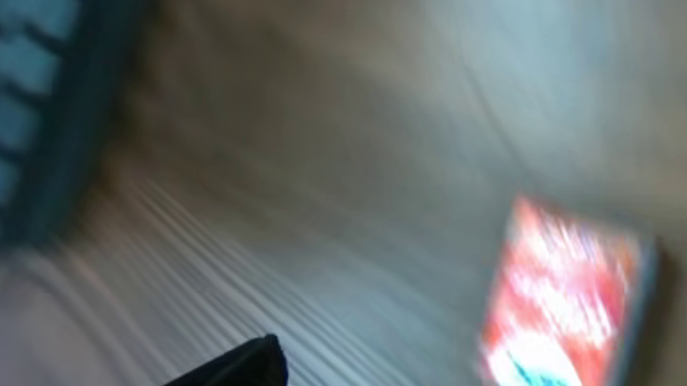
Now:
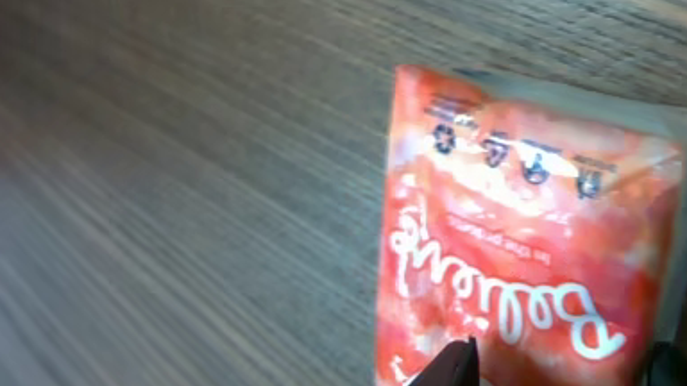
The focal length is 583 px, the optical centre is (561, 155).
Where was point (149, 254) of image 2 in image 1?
[281, 309]
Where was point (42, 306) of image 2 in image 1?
[156, 351]
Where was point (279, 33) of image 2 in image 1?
[422, 184]
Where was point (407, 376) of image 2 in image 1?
[497, 351]
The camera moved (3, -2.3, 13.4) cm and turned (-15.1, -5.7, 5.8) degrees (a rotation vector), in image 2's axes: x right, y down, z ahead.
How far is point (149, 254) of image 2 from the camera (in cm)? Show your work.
In image 1: (281, 309)
Lens distortion: small
Corrected for the turn = (281, 309) rotated by (15.1, 5.7, -5.8) degrees = (366, 172)
Parallax in x = 366 - 149 = 217 px
Pixels from centre = 366 - 561 = -195 px
Depth = (focal length · move right - pixels from centre · move ahead) / parallax = (583 · 3 - (-195) · 13.4) / 217 = (1749 - (-2613)) / 217 = 4362 / 217 = 20.1 cm
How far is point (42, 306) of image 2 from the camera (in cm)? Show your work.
In image 1: (156, 351)
Lens distortion: too large to triangulate
Depth ≈ 25.1 cm
